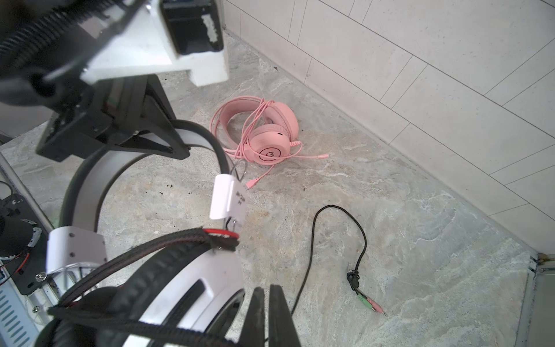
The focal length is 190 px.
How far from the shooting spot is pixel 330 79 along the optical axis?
0.600 meters

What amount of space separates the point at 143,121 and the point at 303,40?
0.594 m

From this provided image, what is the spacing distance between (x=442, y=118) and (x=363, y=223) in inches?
12.08

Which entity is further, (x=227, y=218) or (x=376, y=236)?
(x=376, y=236)

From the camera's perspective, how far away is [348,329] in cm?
37.8

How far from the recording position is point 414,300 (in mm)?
412

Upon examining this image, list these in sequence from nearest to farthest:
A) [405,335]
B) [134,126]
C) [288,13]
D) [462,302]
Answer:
[134,126]
[405,335]
[462,302]
[288,13]

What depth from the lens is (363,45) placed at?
1.609 feet

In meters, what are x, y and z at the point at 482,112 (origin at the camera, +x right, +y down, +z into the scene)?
(0.459, -0.149, 0.416)

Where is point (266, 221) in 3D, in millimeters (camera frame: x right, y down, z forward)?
(-3, 77, 447)

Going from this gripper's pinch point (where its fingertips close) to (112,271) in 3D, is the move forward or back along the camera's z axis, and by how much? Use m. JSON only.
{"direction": "forward", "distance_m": 0.034}

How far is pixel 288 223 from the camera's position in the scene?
45.1cm

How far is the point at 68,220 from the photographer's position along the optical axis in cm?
16.5

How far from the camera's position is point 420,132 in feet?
1.718

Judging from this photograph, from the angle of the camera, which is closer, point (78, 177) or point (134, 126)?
point (134, 126)

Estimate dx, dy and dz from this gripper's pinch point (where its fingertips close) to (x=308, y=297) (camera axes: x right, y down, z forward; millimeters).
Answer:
(85, 159, 300)

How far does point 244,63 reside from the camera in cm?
65.9

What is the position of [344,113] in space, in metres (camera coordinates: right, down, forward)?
(0.245, -0.217, 0.618)

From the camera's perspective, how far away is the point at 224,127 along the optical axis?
0.509 meters

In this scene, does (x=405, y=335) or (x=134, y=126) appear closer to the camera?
(x=134, y=126)

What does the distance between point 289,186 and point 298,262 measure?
0.546 feet

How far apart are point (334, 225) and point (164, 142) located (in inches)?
15.43

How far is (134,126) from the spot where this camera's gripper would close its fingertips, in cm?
14.7

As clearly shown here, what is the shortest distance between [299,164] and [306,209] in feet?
0.387

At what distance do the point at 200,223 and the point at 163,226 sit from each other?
0.254ft

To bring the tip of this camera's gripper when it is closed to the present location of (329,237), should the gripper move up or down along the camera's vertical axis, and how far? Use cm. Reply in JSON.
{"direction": "down", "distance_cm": 6.0}

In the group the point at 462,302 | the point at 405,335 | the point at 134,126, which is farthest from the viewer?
the point at 462,302
